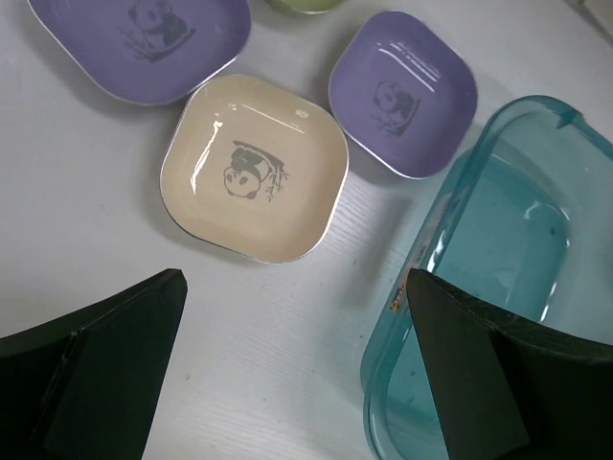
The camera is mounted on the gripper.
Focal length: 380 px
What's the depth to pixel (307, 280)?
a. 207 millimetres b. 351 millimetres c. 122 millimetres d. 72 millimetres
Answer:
b. 351 millimetres
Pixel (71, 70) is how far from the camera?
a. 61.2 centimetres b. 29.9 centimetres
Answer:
b. 29.9 centimetres
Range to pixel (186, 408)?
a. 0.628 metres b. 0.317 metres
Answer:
b. 0.317 metres
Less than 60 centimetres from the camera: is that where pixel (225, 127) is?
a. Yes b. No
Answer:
a. Yes
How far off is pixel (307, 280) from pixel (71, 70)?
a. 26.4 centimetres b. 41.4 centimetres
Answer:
a. 26.4 centimetres
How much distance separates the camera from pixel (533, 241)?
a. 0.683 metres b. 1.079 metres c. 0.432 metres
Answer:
c. 0.432 metres
